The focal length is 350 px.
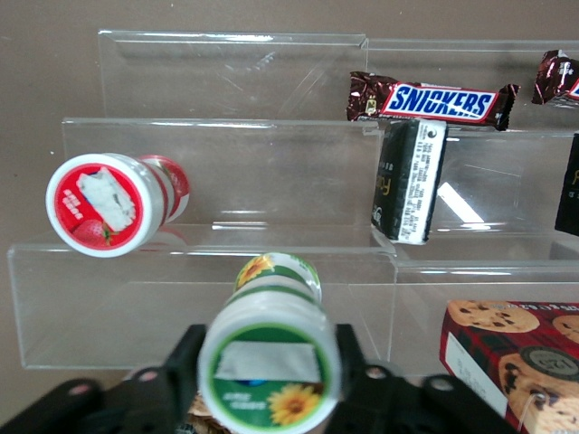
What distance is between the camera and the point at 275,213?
0.35 metres

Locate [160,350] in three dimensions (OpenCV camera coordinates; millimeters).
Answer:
(-82, 82, 214)

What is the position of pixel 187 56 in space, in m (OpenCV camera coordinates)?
(-0.099, -0.151, 0.325)

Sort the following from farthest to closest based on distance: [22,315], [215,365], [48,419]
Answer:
[22,315] > [215,365] > [48,419]

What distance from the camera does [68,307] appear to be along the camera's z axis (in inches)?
8.36

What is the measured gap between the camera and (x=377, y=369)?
105mm

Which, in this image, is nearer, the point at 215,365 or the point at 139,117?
the point at 215,365

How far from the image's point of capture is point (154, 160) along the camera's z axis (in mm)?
235

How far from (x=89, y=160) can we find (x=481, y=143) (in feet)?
1.10

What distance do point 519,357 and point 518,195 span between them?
0.25 meters

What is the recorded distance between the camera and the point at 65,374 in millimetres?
384

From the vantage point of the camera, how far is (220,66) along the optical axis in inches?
12.89

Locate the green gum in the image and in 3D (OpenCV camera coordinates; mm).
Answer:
[270,366], at (-8, 53, 123)

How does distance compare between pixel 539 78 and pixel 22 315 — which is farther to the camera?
pixel 539 78

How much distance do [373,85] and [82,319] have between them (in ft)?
0.91

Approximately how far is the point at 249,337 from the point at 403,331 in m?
0.14

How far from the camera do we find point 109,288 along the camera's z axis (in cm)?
22.1

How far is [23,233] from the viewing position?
1.155 ft
